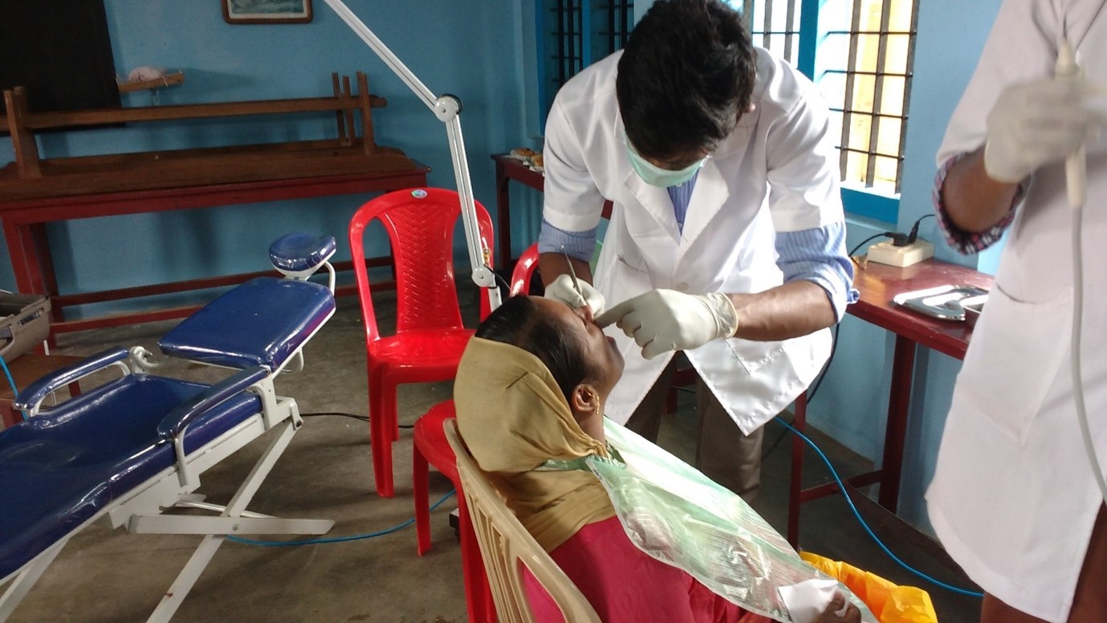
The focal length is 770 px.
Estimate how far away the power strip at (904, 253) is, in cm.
198.9
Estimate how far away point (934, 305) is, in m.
1.691
